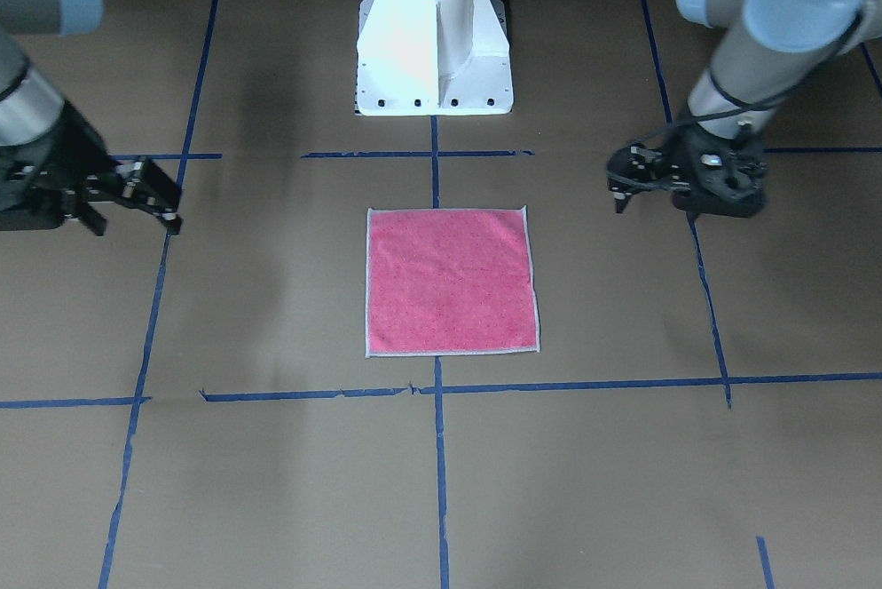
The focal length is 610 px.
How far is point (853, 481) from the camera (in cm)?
81.0
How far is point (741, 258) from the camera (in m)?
0.940
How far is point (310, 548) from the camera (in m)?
0.748
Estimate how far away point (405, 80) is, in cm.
103.8
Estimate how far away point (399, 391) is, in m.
0.832
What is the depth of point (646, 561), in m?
0.755
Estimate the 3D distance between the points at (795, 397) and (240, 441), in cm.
75.3
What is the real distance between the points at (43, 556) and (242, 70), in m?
0.787
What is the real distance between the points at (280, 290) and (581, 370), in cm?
44.6
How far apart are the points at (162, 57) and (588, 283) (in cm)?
83.0
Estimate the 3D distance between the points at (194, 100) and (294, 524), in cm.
71.1
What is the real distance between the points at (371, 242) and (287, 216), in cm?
13.9
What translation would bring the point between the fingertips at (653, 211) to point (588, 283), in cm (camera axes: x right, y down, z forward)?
-5.1, 8.0, 16.2
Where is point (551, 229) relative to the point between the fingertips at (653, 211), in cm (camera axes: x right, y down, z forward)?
-10.2, -0.7, 19.9
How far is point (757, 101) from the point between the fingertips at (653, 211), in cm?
22.9
